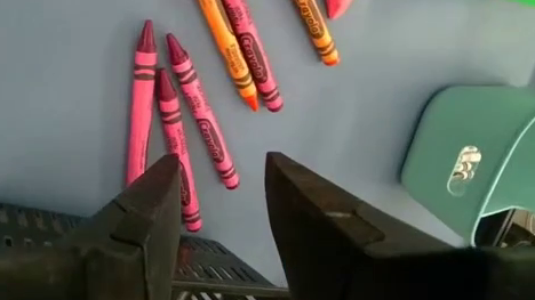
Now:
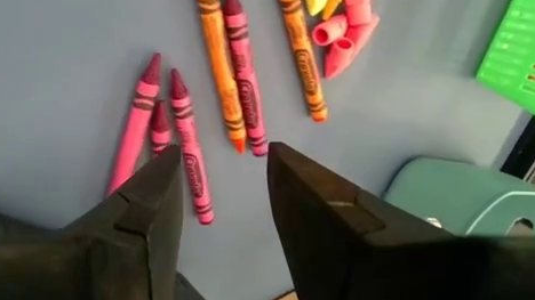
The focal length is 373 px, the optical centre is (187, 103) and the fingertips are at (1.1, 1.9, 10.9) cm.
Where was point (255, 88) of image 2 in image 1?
[257, 40]
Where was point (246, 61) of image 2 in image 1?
[242, 12]
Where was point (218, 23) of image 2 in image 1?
out of view
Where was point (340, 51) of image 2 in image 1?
out of view
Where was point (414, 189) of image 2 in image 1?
[445, 120]
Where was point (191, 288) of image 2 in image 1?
[228, 253]
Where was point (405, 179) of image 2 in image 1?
[434, 112]
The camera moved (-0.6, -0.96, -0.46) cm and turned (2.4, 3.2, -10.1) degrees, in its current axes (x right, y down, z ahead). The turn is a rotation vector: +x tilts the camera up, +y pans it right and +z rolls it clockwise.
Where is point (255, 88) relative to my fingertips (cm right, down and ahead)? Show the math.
Same point in image 1: (257, 40)
Lens distortion: small
With the camera's turn undone = (257, 40) rotated by (-2.4, -3.2, 10.1) degrees = (244, 68)
Parallax in y = 68 - 88 = -20 px
Pixels from centre = 68 - 103 = -35 px
Depth = (focal length * move down - pixels from centre * move ahead) / parallax = (373 * (-0.96) - (-35) * (-0.46)) / (-20) = (-358.08 - 16.1) / (-20) = -374.18 / (-20) = 18.7 cm
Right of the camera = (x - centre x) * depth / focal length = (255 - 187) * 18.7 / 373 = 3.4 cm
Down from the camera = (y - centre y) * depth / focal length = (88 - 103) * 18.7 / 373 = -0.8 cm
From the fingertips = (right, down, depth) - fingertips = (3.4, -0.8, 18.7) - (1.1, 1.9, 10.9) = (2.3, -2.7, 7.8) cm
Would closing now pinch that exact spot? no
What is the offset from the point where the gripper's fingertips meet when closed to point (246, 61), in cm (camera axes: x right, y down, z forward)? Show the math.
Same point in image 1: (242, 12)
Lens distortion: small
With the camera's turn undone = (242, 12) rotated by (-2.4, -3.2, 10.1) degrees = (234, 38)
Parallax in y = 38 - 61 = -23 px
Pixels from centre = 38 - 103 = -65 px
Depth = (focal length * move down - pixels from centre * move ahead) / parallax = (373 * (-0.96) - (-65) * (-0.46)) / (-23) = (-358.08 - 29.9) / (-23) = -387.98 / (-23) = 16.9 cm
Right of the camera = (x - centre x) * depth / focal length = (246 - 187) * 16.9 / 373 = 2.7 cm
Down from the camera = (y - centre y) * depth / focal length = (61 - 103) * 16.9 / 373 = -1.9 cm
From the fingertips = (right, down, depth) - fingertips = (2.7, -1.9, 16.9) - (1.1, 1.9, 10.9) = (1.6, -3.8, 6.0) cm
Would closing now pinch that exact spot? no
